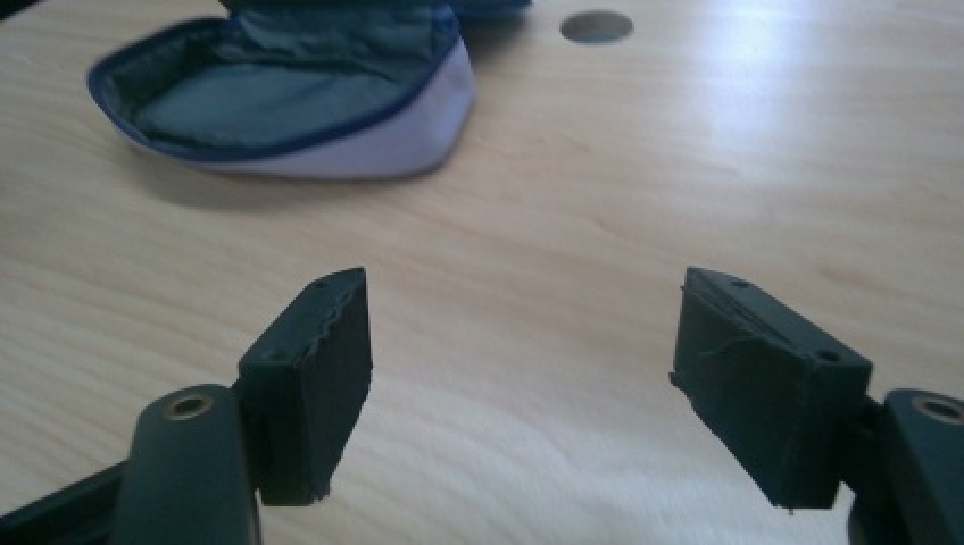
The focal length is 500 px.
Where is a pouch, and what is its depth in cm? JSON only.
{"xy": [305, 87], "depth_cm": 31.6}
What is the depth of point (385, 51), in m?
0.32
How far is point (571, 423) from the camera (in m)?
0.17
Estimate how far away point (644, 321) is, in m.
0.19
